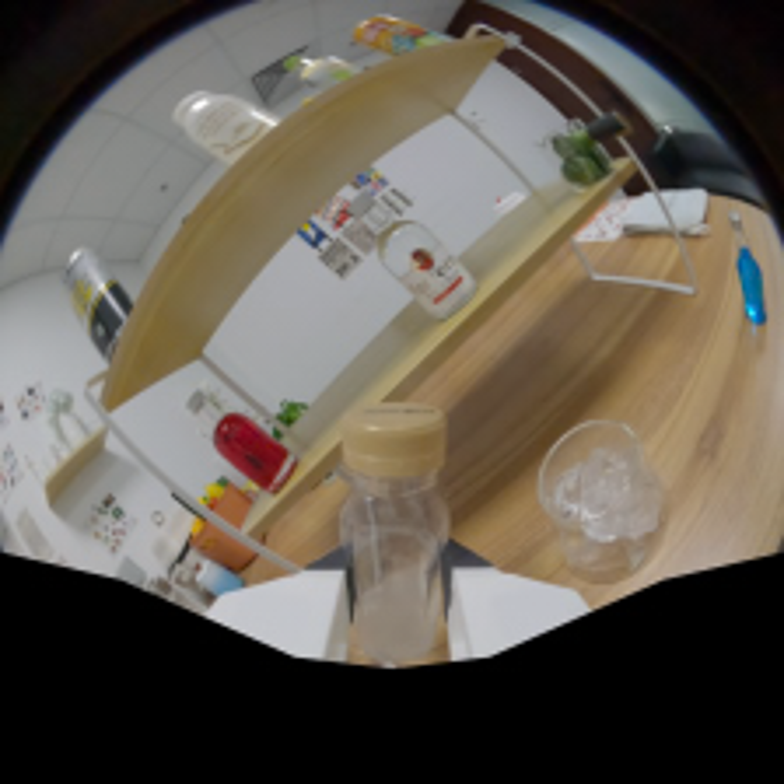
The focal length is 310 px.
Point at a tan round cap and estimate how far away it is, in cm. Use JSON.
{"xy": [379, 439], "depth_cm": 8.5}
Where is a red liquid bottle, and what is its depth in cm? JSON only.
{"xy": [239, 439], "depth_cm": 20.2}
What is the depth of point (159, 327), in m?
0.18
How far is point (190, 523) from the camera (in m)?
0.66
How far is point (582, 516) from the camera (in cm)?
13.4
